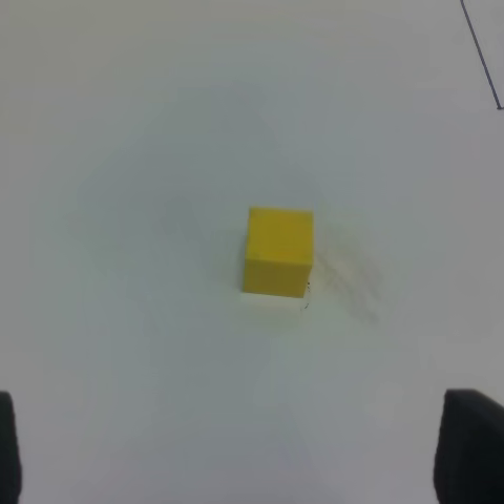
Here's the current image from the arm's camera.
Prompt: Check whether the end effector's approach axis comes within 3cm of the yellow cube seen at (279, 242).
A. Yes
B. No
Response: B

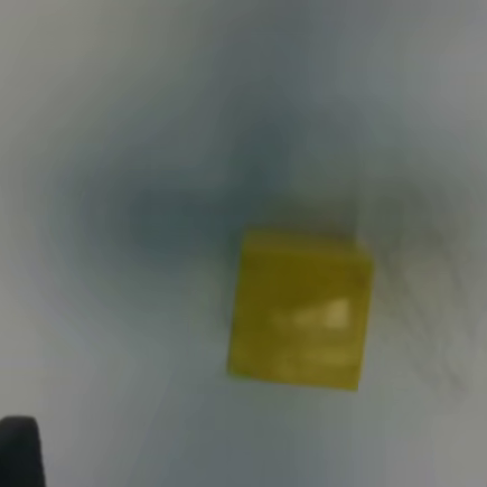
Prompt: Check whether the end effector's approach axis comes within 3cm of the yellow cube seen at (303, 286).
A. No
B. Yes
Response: B

